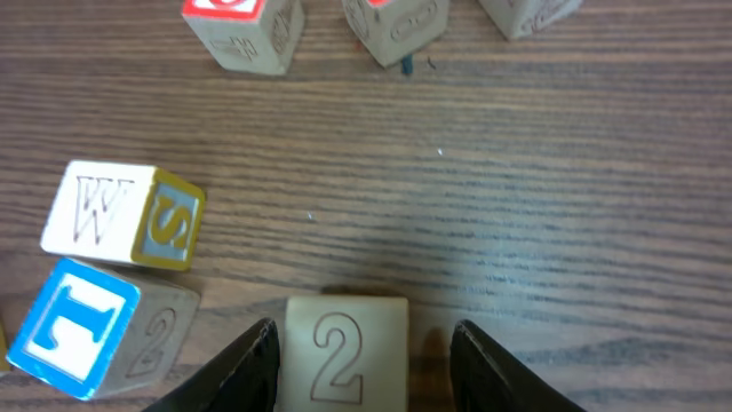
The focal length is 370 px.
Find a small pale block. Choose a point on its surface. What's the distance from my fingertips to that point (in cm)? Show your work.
Where the fingertips would meet: pixel (361, 341), depth ≈ 9.5 cm
Small pale block: pixel (247, 30), depth ≈ 12.9 cm
Forward = object depth − fingertip depth = 12.9 − 9.5 = 3.4 cm
Right of the fingertips ≈ -4.0 cm
Down from the fingertips ≈ -9.6 cm
Total distance = √(forward² + right² + down²) = √(3.4² + (-4.0)² + (-9.6)²) = 10.9 cm
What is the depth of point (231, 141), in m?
0.145
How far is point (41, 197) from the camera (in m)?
0.150
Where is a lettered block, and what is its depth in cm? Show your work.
Location: (126, 215)
Edge pixels: (117, 262), (131, 165)
Size in pixels = √((131 − 117)² + (262 − 165)²) = 98 px
True size ≈ 2.9 cm
Depth = focal length × true size / size in pixels = 370 × 2.9 / 98 = 10.9 cm
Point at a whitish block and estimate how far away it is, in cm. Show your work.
Location: (344, 358)
Edge pixels: (284, 354), (407, 354)
Size in pixels = 407 − 284 = 123 px
True size ≈ 3.1 cm
Depth = focal length × true size / size in pixels = 370 × 3.1 / 123 = 9.3 cm
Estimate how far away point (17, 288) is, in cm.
13.9
